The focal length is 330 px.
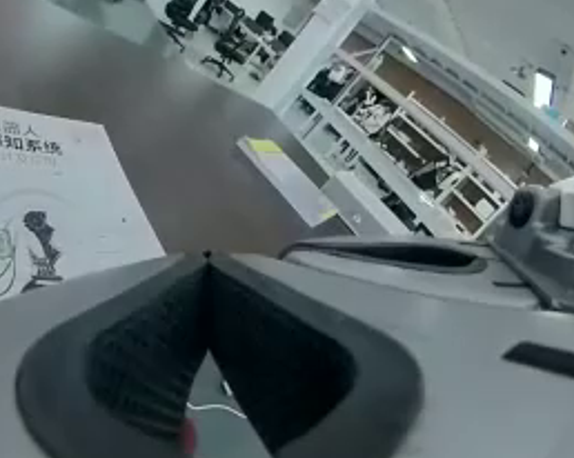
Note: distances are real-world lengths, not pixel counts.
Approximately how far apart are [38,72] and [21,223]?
12.05 inches

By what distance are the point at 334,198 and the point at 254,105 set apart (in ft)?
1.610

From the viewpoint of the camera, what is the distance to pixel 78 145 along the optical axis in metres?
0.379

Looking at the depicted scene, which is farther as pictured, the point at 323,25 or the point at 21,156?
the point at 323,25

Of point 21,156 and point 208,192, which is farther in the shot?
point 208,192

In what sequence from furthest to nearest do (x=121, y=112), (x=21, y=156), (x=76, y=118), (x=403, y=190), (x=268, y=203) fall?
(x=403, y=190) > (x=268, y=203) > (x=121, y=112) > (x=76, y=118) > (x=21, y=156)

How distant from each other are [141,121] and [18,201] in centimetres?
32.7

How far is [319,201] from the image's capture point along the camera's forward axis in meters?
0.881

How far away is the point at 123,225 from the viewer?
368 millimetres

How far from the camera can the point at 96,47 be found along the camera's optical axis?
58.3 centimetres

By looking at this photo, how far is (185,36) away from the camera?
460.2 centimetres

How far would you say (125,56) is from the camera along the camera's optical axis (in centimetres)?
67.1

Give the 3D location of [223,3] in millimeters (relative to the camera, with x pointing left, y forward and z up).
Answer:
(945, 4707, 3738)

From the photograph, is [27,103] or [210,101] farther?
[210,101]

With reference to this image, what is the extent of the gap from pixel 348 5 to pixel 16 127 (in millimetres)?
2669

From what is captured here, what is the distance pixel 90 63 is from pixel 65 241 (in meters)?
0.439

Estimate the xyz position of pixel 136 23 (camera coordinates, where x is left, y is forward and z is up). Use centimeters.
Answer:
(190.9, 346.9, 258.5)

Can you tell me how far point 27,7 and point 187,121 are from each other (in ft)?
1.479

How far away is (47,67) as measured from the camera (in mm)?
414

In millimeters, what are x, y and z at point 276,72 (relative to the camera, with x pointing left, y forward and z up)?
(45, 2687, 1315)

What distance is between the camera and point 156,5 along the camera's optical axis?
4.345 m

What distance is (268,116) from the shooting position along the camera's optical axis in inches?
47.03

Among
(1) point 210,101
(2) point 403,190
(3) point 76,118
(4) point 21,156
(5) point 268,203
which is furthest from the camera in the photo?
(2) point 403,190
